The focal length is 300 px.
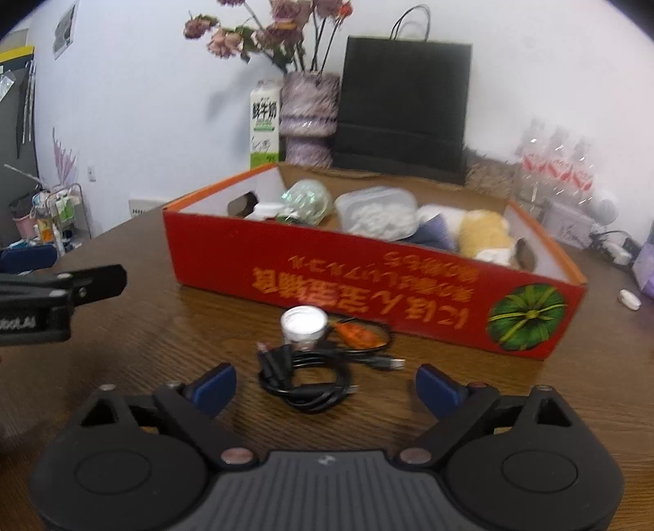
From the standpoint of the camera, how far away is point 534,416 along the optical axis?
0.211ft

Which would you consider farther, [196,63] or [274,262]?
[196,63]

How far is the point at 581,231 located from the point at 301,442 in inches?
24.04

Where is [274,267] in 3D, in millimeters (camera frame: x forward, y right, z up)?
(215, -38, 20)

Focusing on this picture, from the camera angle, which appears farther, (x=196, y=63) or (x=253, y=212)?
(x=196, y=63)

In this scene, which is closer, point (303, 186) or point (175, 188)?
point (303, 186)

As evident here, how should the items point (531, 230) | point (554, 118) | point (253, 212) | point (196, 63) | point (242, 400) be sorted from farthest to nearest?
point (196, 63) → point (554, 118) → point (253, 212) → point (531, 230) → point (242, 400)

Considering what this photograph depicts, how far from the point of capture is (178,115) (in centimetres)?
80.2

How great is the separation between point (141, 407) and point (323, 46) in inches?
29.59

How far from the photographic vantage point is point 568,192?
18.02 inches

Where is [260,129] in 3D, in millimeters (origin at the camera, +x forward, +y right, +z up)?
(629, -158, 391)

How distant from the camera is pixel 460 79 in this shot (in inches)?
16.02

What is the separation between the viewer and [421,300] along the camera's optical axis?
196mm

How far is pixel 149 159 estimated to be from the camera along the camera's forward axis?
3.090ft

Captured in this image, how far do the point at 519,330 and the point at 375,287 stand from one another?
11.1cm

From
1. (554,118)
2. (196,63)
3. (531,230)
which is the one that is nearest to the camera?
(531,230)

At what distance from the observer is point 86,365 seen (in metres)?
0.17

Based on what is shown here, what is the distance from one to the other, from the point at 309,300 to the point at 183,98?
37.85 inches

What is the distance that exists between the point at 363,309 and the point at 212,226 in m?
0.13

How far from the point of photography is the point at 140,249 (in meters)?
0.32

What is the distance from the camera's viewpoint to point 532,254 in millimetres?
247

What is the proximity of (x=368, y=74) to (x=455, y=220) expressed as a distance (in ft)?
1.29

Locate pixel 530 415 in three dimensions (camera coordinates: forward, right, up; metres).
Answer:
(0.065, 0.055, -0.033)
